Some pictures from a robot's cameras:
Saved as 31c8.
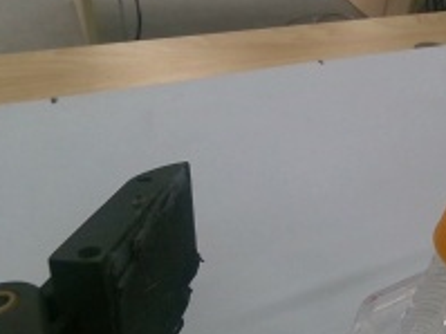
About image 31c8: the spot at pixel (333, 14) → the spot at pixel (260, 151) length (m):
1.954
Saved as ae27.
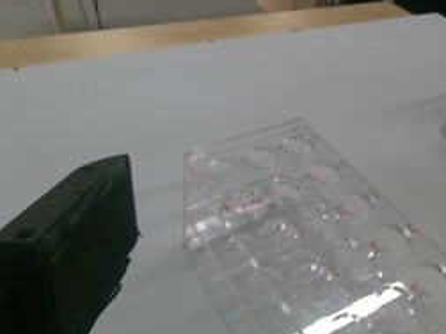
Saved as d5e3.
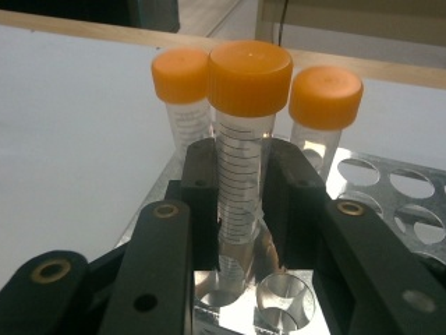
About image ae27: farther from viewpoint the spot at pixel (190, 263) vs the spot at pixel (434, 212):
spot at pixel (434, 212)
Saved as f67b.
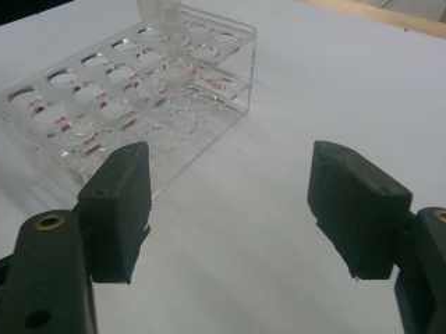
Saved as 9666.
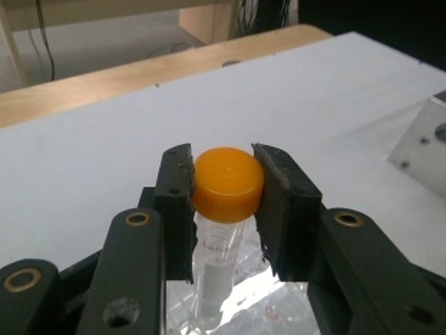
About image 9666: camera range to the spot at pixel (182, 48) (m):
2.005
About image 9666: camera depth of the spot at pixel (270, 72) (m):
0.434
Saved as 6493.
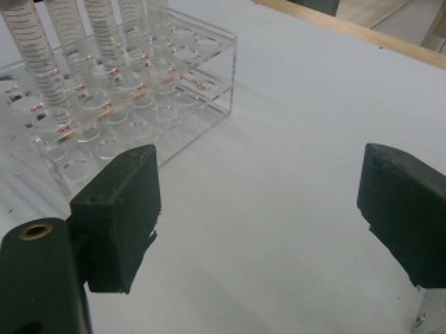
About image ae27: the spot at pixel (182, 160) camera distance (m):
0.300
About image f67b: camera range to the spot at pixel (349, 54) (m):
0.327
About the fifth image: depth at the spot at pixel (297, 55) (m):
0.485
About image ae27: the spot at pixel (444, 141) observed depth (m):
0.341
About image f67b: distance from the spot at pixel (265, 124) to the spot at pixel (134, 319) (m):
0.170
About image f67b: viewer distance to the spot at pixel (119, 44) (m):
0.202
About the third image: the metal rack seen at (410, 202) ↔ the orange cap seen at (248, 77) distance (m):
0.107
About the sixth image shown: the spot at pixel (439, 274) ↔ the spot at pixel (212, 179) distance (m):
0.164
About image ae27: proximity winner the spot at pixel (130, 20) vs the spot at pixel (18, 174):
spot at pixel (18, 174)
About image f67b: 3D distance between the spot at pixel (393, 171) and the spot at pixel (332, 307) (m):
0.113
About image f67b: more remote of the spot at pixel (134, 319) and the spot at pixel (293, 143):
spot at pixel (293, 143)
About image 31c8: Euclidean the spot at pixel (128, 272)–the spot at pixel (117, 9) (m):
1.805
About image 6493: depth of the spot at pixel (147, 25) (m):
0.228
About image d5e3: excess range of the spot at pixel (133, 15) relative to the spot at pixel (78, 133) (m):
1.147
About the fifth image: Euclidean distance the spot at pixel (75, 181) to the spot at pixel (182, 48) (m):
1.925
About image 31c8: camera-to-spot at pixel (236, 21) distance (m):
1.987
